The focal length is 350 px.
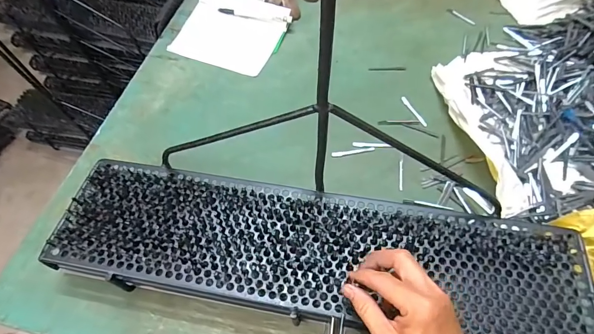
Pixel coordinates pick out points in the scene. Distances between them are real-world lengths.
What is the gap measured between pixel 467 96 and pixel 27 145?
1.466 m

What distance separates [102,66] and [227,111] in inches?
30.10

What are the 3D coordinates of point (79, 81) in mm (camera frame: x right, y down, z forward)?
(-793, -311, 1267)

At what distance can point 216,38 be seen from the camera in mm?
691

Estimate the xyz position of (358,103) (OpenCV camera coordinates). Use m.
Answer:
(0.104, -0.108, 0.588)

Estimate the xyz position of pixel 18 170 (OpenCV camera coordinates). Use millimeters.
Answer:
(-1024, 12, 1277)

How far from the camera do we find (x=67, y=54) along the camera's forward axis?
1.156 meters

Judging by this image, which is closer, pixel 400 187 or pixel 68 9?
pixel 400 187

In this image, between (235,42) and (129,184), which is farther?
(235,42)

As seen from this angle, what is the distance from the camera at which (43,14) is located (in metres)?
1.032

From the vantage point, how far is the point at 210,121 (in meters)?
0.601

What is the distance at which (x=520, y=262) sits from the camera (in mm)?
382

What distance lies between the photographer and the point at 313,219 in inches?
16.33

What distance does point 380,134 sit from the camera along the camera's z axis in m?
0.334

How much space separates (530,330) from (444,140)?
29.4 cm

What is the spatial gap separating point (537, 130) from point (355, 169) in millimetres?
291

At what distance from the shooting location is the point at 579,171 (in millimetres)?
495

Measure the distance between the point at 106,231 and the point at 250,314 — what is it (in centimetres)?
19.7

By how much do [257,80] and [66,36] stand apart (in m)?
0.830

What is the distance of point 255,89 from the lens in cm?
63.9

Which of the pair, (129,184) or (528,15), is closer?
(129,184)

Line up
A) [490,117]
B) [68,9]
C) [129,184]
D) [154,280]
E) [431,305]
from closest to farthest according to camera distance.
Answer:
[431,305]
[154,280]
[129,184]
[490,117]
[68,9]

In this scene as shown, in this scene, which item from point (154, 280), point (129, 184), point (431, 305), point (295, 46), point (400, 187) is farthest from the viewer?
point (295, 46)
